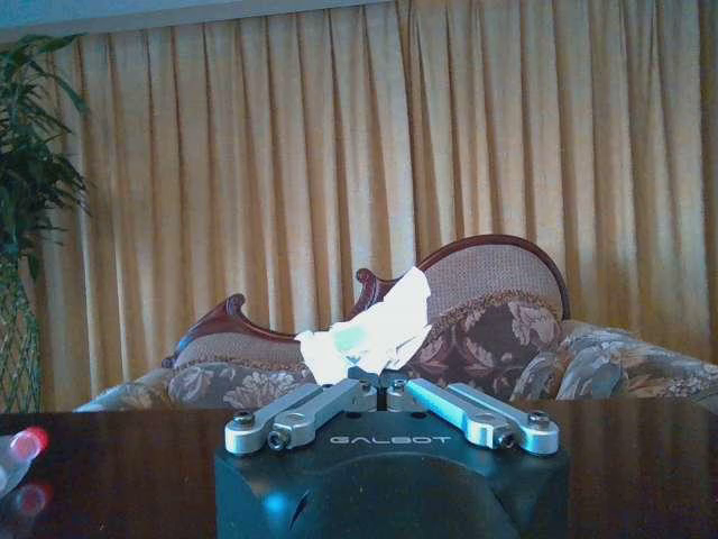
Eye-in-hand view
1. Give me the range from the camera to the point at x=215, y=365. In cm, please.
165.0cm.
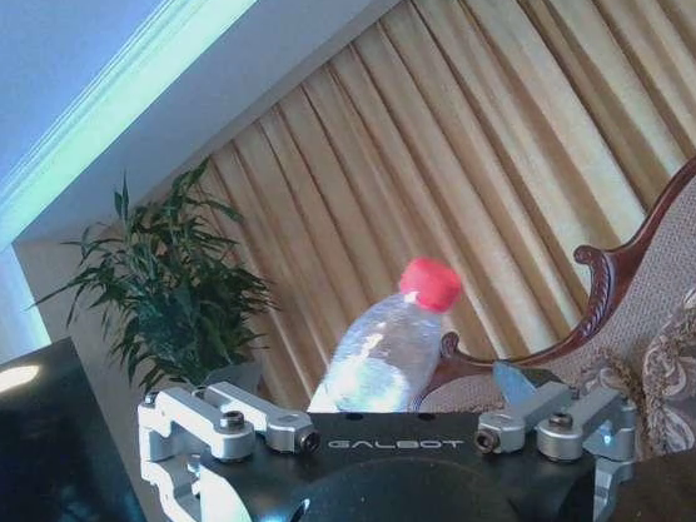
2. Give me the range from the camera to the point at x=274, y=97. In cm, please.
261.1cm.
